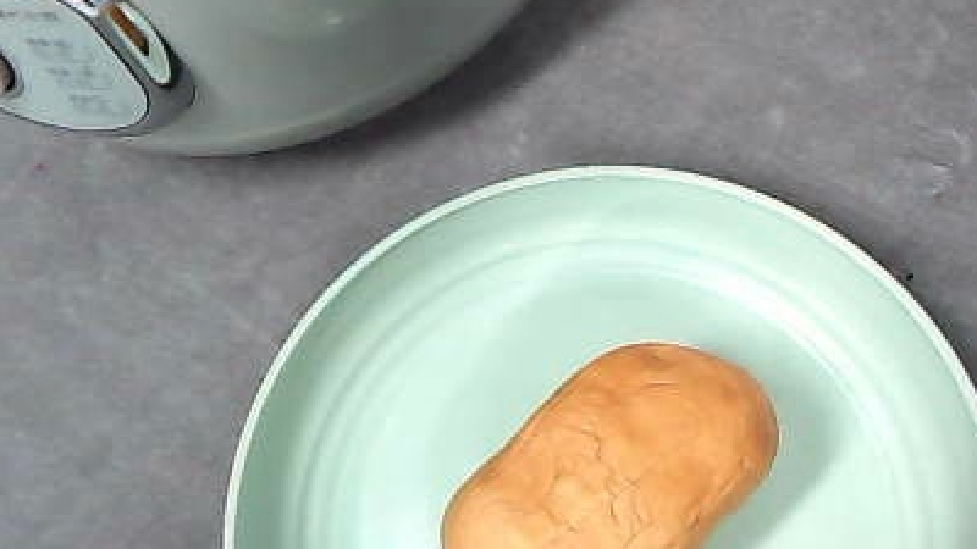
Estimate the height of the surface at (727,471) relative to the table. about 4.8 cm
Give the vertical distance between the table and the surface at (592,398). about 5.6 cm
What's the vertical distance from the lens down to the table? about 31.0 cm
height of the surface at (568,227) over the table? about 1.5 cm
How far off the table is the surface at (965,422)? about 2.4 cm
